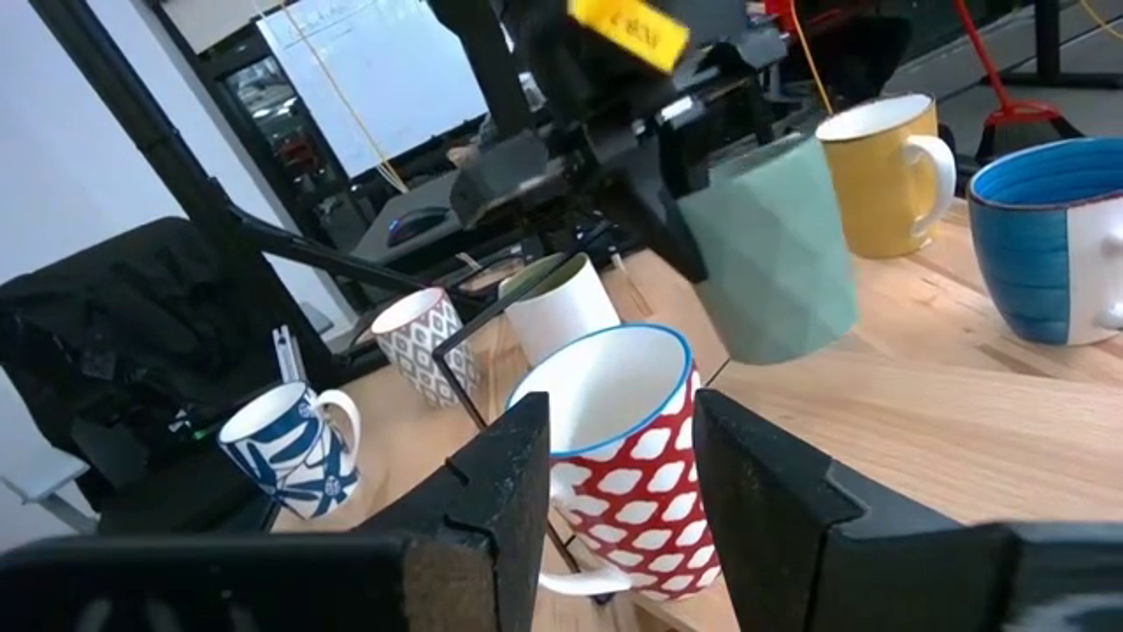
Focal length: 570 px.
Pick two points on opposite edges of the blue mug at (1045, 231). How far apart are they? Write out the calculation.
True size ~ 12.5 cm
Edges: (1045, 143), (1045, 344)
Apparent size = 344 - 143 = 201 px
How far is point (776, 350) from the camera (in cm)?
28.5
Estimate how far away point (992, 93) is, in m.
2.710
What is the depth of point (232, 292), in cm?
136.3
